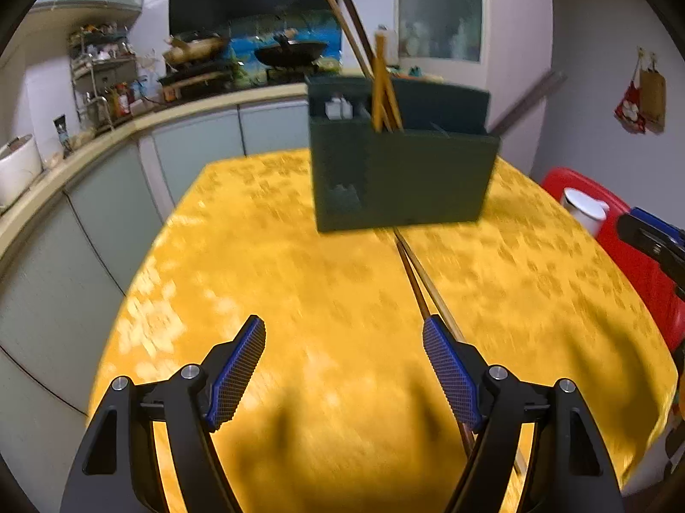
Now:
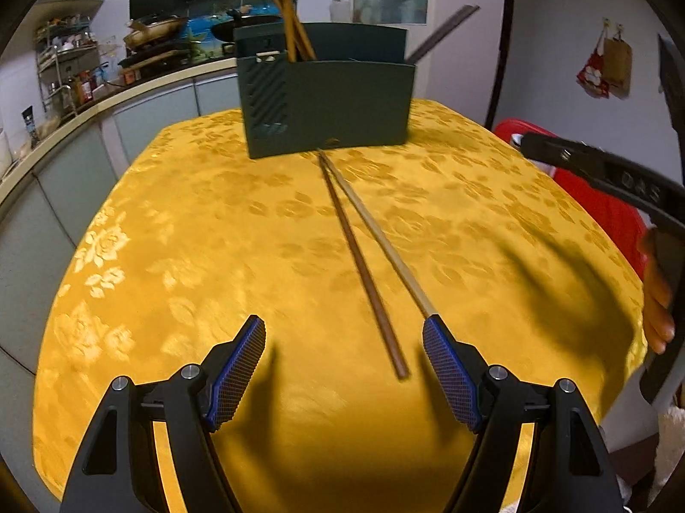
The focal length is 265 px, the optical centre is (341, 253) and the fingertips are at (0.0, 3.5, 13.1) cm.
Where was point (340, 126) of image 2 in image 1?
[418, 203]
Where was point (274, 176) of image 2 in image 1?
[352, 266]
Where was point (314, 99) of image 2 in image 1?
[396, 175]
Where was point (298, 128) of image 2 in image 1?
[375, 205]
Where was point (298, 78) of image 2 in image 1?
[381, 150]
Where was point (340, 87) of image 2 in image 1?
[425, 164]
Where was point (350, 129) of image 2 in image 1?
[428, 207]
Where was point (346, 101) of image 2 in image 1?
[429, 179]
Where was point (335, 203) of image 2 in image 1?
[423, 312]
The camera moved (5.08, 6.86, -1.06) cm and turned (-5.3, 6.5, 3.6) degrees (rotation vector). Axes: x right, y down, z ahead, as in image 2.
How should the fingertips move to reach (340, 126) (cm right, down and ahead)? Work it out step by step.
In image 1: (418, 203)
Lens distortion: too large to triangulate
Depth ≈ 29.1 cm
Right of the camera ≈ -0.1 cm
Down from the camera ≈ -15.2 cm
Offset = (right, down, depth) - fingertips = (-0.1, -15.2, 29.1) - (0.0, 3.5, 13.1) = (-0.1, -18.7, 16.0) cm
If I closed now, would that point be between the fingertips? no
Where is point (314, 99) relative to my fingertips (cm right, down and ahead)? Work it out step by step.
In image 1: (396, 175)
Lens distortion: too large to triangulate
Depth ≈ 25.7 cm
Right of the camera ≈ -3.0 cm
Down from the camera ≈ -17.1 cm
Offset = (right, down, depth) - fingertips = (-3.0, -17.1, 25.7) - (0.0, 3.5, 13.1) = (-3.0, -20.6, 12.6) cm
If I closed now, would that point be between the fingertips? no
